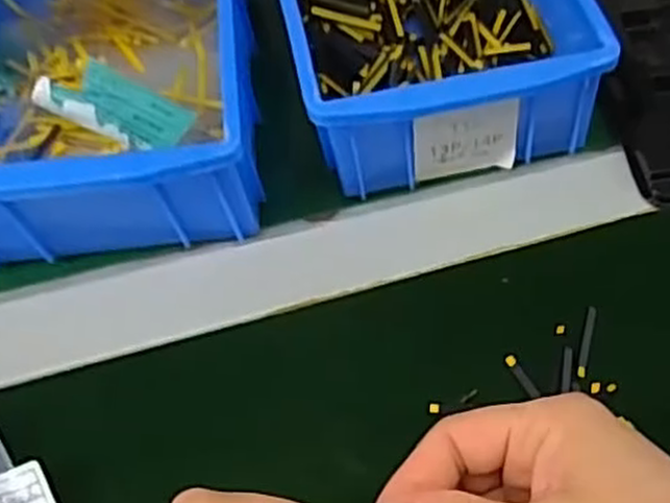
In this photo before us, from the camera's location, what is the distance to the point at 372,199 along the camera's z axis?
1.264 ft

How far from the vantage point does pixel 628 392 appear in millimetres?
299

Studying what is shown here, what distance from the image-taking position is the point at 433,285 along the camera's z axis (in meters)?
0.347

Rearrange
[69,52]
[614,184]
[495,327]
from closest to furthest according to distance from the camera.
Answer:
[495,327] < [614,184] < [69,52]

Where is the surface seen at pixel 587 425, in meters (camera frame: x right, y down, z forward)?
(0.073, 0.050, 0.213)

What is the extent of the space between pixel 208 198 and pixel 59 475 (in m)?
0.125

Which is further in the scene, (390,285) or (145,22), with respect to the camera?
(145,22)

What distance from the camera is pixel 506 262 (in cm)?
35.1

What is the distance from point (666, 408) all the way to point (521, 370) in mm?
62

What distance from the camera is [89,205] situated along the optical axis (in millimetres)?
359

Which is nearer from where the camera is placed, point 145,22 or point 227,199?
point 227,199

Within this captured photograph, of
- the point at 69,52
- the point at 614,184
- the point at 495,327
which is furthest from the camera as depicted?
the point at 69,52

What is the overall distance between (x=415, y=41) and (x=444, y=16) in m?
0.024

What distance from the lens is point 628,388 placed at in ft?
0.986

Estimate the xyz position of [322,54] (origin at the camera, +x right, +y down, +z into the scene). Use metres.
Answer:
(-0.002, -0.096, 0.420)

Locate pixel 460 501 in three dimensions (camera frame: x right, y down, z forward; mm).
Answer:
(36, 72, 217)

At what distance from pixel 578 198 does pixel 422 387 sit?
126 mm

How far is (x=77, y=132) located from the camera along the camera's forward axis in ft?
1.296

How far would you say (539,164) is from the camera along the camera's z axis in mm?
382

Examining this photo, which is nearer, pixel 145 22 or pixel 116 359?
pixel 116 359

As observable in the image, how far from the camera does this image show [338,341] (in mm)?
332

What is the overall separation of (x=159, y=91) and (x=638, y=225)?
23.4 cm

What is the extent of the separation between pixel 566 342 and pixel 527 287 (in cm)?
3.4
